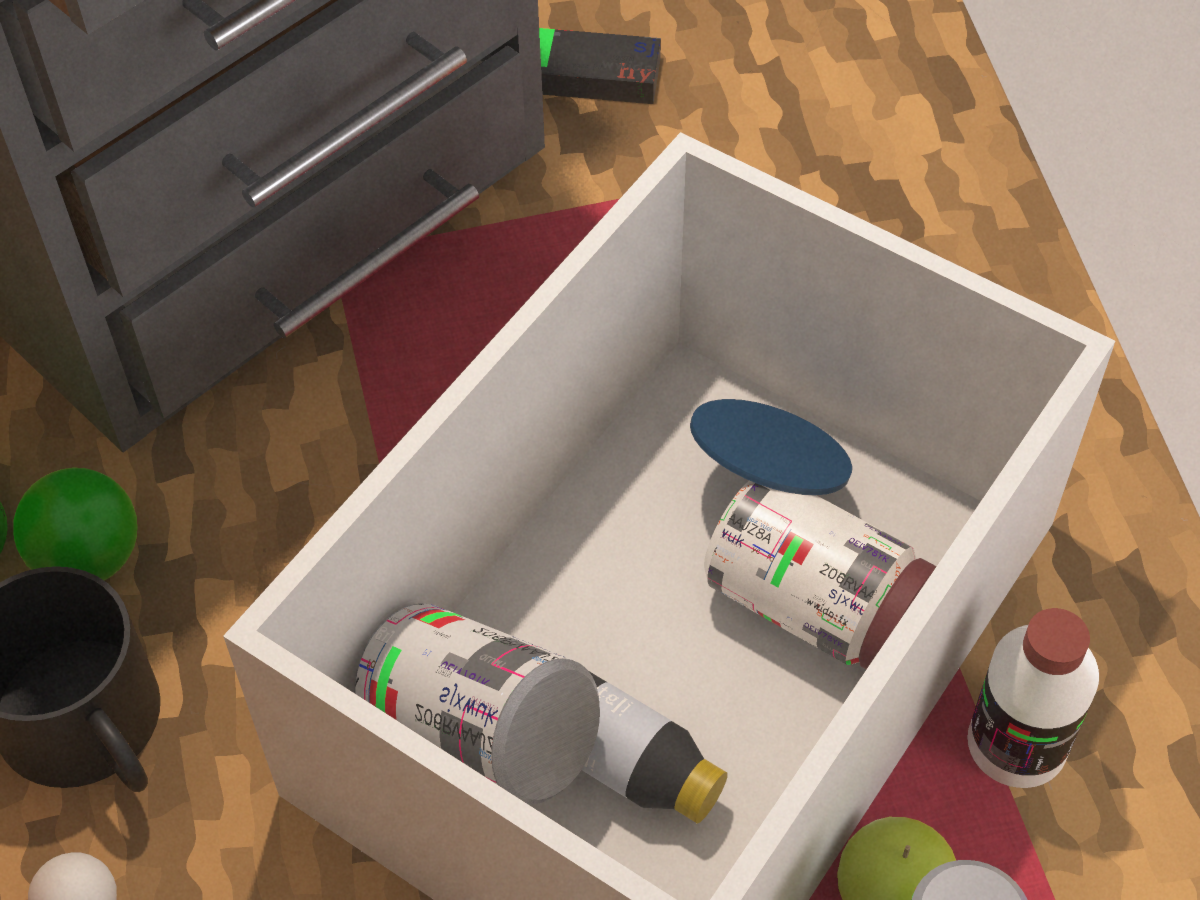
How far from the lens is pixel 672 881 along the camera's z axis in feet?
3.160

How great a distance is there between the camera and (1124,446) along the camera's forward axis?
3.672ft

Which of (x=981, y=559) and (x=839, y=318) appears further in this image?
(x=839, y=318)

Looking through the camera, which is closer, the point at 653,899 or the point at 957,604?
the point at 653,899

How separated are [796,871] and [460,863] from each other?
0.157 metres

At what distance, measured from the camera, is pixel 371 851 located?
3.171 feet

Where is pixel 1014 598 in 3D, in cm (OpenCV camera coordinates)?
(23.2, 8.3, 106.0)

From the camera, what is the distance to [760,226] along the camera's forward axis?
103.4 centimetres

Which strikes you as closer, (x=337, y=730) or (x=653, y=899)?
(x=653, y=899)

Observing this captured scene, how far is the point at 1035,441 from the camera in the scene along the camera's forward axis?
0.914m

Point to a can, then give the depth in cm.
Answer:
(483,698), 90.5 cm

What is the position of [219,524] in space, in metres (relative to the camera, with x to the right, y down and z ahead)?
(-0.220, 0.043, 1.094)

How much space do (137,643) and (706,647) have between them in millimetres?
304

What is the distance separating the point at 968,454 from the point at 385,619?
0.343 m

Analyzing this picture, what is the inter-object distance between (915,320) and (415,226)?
31.0 cm

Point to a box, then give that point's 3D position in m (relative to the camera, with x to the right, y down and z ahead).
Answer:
(599, 65), at (0.000, -0.260, 1.278)

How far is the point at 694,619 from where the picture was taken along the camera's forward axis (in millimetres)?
1051

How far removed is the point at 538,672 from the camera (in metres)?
0.906

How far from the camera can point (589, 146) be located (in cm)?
126.4
